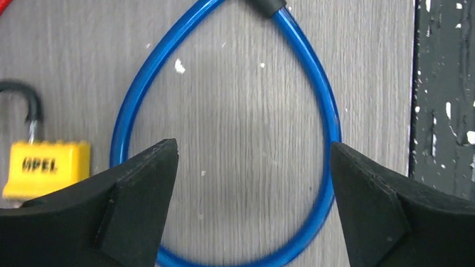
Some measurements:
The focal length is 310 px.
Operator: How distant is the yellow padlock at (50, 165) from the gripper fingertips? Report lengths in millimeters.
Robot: 141 millimeters.
